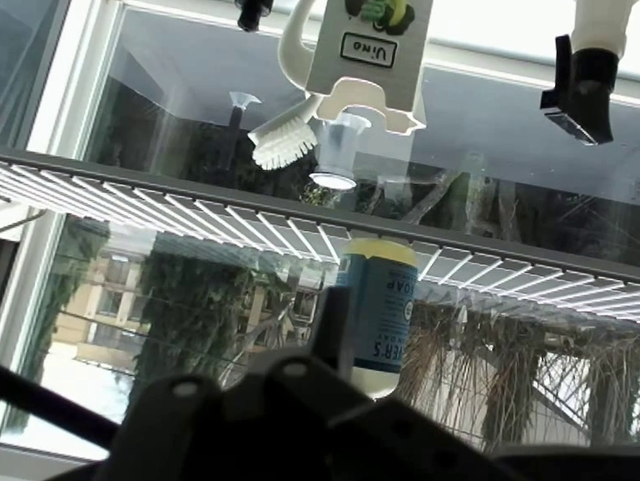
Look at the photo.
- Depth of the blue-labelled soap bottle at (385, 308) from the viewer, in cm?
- 48.0 centimetres
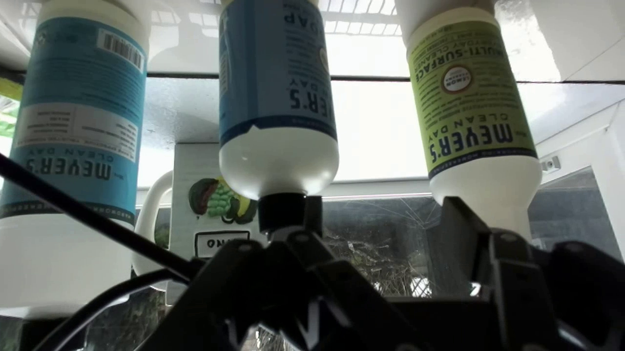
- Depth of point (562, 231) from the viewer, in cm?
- 52.0 centimetres
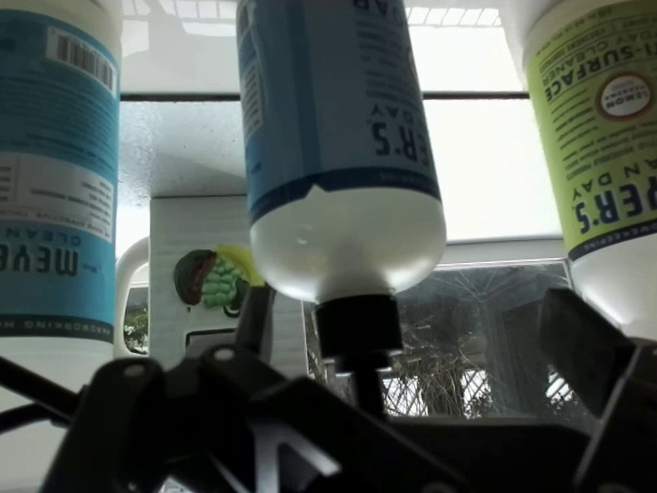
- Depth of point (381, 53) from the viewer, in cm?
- 16.6 centimetres
